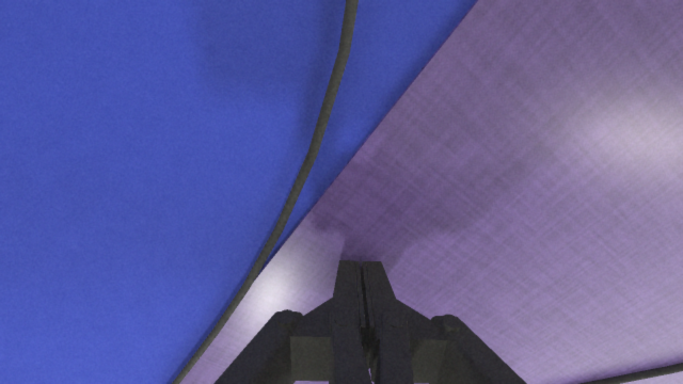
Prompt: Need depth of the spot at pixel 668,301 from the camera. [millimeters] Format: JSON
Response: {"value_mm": 112}

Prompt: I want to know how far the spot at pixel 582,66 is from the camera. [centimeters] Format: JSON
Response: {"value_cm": 7.2}

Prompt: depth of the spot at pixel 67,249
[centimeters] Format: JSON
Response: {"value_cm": 9.6}

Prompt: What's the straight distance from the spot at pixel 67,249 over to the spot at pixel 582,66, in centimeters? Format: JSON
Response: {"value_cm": 17.8}

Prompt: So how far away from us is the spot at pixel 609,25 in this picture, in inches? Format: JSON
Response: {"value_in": 2.7}

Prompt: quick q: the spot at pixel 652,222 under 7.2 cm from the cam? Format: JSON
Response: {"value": false}

